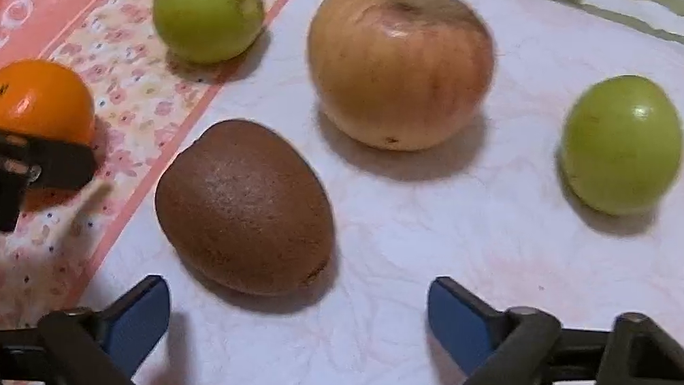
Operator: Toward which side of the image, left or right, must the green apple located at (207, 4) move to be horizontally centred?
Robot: right
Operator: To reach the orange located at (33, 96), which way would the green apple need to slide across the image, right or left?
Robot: left
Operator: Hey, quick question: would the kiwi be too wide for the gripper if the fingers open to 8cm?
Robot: no
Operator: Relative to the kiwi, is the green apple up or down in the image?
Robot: up
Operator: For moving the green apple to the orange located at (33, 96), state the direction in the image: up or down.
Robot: down
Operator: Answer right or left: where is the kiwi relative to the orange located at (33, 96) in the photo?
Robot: right
